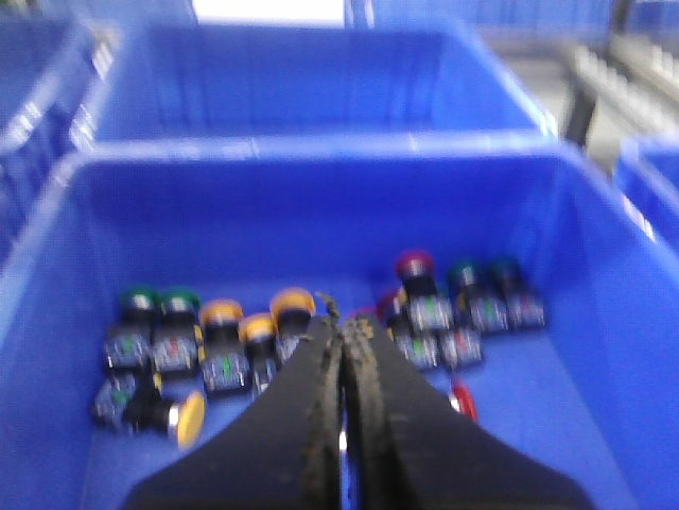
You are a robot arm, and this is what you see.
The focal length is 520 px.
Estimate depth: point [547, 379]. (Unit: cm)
46.4 cm.
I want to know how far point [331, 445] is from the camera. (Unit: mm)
84 mm.
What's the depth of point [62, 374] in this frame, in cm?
34.5 cm.
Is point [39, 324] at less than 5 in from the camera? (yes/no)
No.
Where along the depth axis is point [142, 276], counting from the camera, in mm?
481 mm.
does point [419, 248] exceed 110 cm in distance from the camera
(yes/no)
No.
